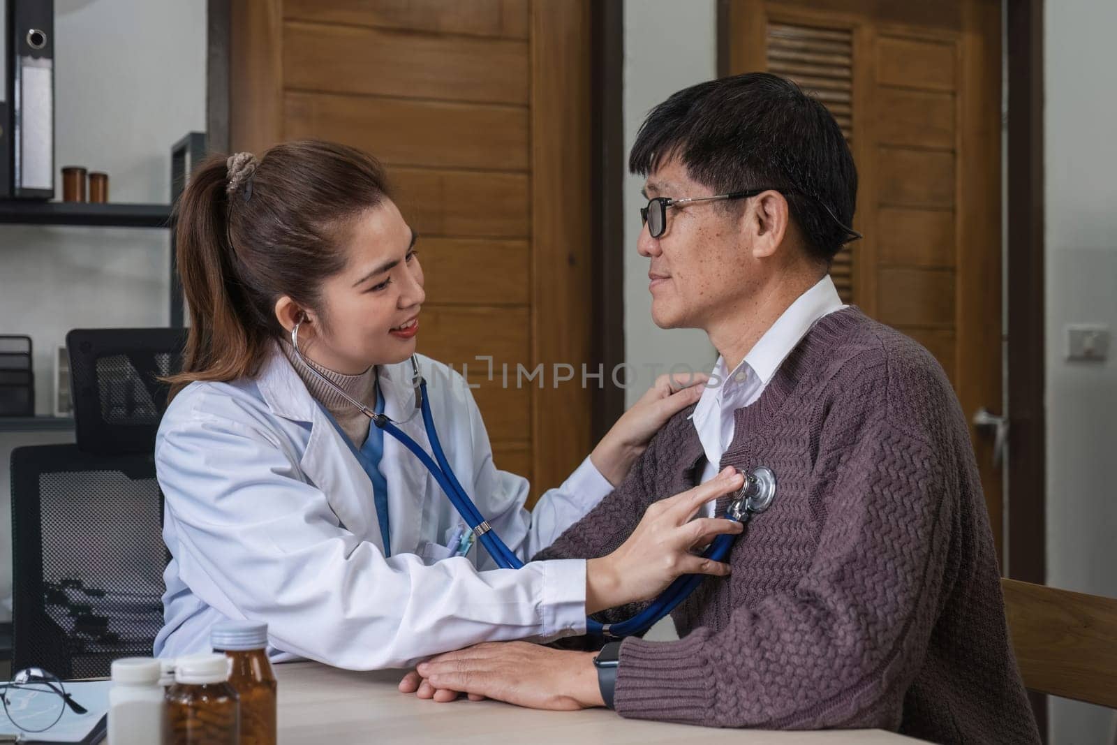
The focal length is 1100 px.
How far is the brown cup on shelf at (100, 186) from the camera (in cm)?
232.2
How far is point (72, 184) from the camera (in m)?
2.303
